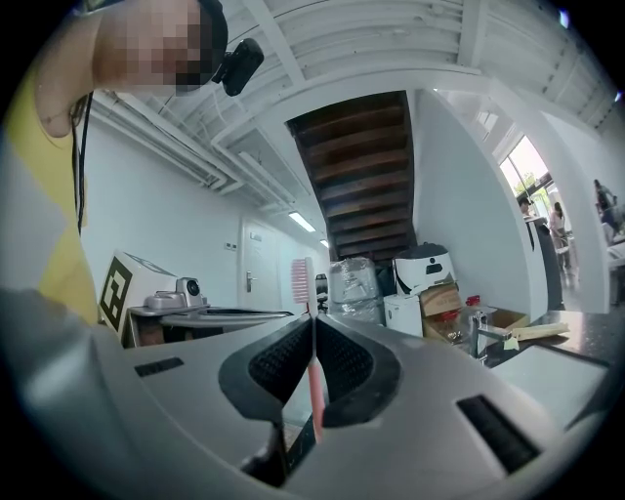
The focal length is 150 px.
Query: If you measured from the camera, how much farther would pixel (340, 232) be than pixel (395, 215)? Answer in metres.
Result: It's 0.43 m deeper.
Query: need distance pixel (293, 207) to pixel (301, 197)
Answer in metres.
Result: Approximately 0.25 m.
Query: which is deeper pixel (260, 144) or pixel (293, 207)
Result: My answer is pixel (293, 207).
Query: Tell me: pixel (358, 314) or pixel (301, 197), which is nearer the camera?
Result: The closer one is pixel (358, 314).
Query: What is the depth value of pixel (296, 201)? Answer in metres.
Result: Approximately 2.98 m.
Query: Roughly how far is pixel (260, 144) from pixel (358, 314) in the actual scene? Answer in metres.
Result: Approximately 2.29 m.
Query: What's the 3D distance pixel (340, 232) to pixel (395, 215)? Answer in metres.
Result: Looks like 0.91 m.
